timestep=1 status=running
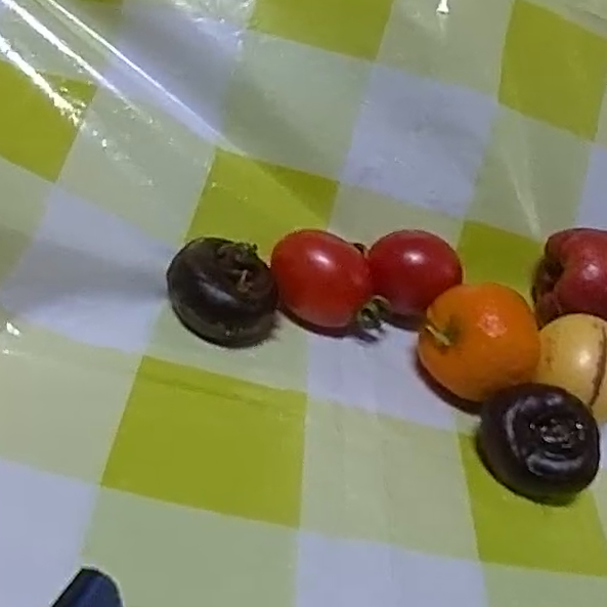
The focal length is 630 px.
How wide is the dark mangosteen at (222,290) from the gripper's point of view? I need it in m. 0.039 m
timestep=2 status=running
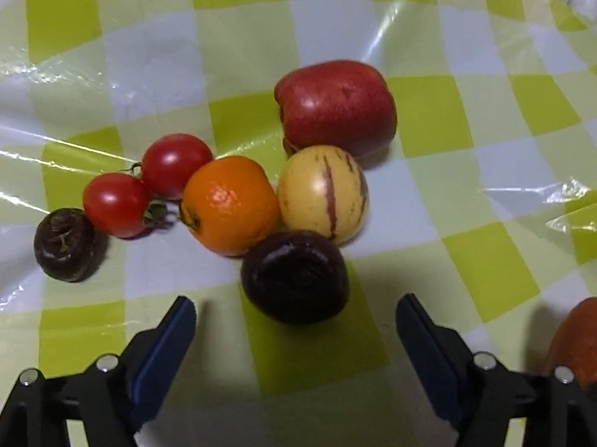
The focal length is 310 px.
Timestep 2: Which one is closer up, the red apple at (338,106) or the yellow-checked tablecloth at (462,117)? the red apple
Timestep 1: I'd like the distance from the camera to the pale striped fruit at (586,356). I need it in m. 0.225 m
